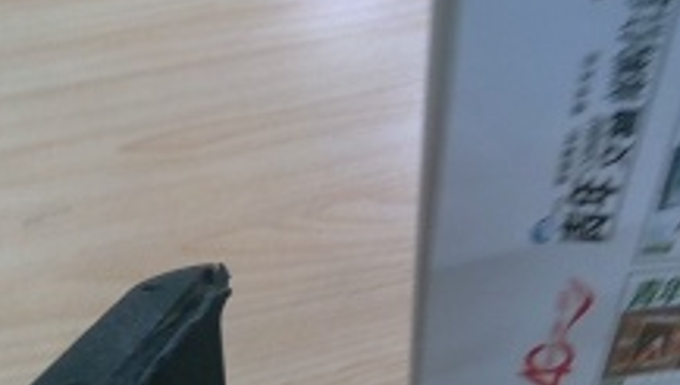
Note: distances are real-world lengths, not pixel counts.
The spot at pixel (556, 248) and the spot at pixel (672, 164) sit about 25 mm from each other.
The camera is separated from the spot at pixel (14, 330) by 187 mm.
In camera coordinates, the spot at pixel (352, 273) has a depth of 205 mm.
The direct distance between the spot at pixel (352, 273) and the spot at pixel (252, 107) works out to 90 mm.
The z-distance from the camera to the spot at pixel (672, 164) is 115 mm.
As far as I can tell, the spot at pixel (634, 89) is 107 mm from the camera.
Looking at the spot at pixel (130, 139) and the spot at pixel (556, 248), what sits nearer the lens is the spot at pixel (556, 248).
